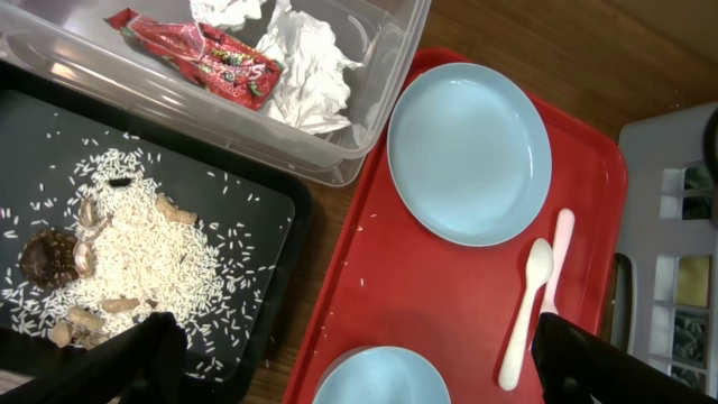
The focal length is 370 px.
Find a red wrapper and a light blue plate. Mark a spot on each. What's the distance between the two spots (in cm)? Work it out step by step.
Red wrapper: at (215, 61), depth ≈ 30.1 cm
Light blue plate: at (469, 149), depth ≈ 38.0 cm
Gap in the image plane ≈ 24.2 cm
Depth gap = 38.0 − 30.1 = 7.9 cm
Straight-line distance = √(gap in the image plane² + depth gap²) = √(24.2² + 7.9²) = 25.5 cm
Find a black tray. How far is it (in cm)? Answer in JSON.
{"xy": [34, 97], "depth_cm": 27.9}
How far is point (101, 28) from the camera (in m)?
0.293
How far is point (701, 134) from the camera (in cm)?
36.6
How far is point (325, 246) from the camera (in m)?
0.330
